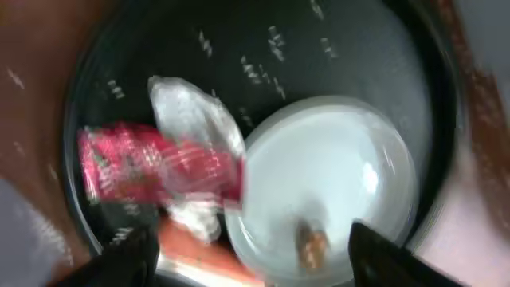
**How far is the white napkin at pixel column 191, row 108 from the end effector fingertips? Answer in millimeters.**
About 145 mm from the white napkin at pixel column 191, row 108.

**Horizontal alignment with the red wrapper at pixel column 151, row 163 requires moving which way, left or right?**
Left.

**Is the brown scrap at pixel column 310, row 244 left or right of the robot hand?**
Easy: right.

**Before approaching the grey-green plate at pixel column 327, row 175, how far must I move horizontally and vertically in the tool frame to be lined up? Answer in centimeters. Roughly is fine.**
To line the gripper up with the grey-green plate at pixel column 327, row 175 in its own frame, it should move 7 cm to the right and 7 cm down.

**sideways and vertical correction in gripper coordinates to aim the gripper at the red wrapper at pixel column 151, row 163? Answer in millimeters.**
The alignment correction needed for the red wrapper at pixel column 151, row 163 in gripper coordinates is 87 mm to the left and 37 mm down.

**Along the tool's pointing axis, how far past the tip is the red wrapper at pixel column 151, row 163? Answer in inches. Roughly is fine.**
Estimated 5 in.

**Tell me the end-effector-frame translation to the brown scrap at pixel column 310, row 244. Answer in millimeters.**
The TCP reaches the brown scrap at pixel column 310, row 244 after a tool-frame translation of 54 mm to the right, 130 mm down and 116 mm forward.

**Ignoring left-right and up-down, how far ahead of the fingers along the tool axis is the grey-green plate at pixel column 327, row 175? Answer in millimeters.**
Roughly 154 mm.

